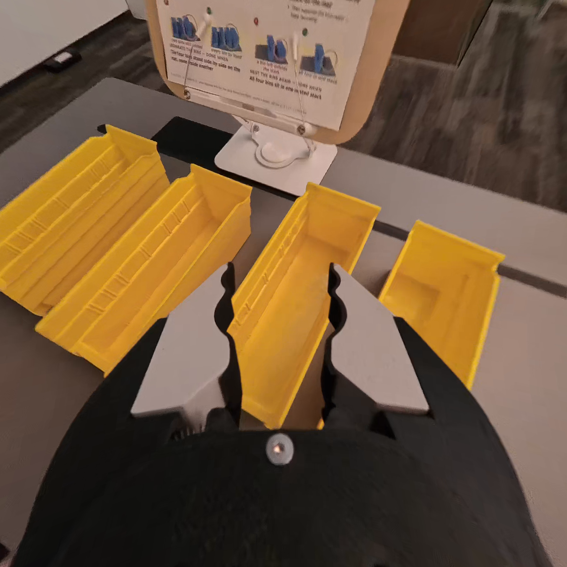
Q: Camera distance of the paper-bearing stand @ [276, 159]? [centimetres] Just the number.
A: 48.3
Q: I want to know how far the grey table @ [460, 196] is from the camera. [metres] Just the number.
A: 0.447
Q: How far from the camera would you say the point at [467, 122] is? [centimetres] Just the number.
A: 162.6
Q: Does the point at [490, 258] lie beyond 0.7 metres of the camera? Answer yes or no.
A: no
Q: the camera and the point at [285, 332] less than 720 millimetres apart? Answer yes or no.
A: yes
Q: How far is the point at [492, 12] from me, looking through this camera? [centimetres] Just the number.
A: 231.5
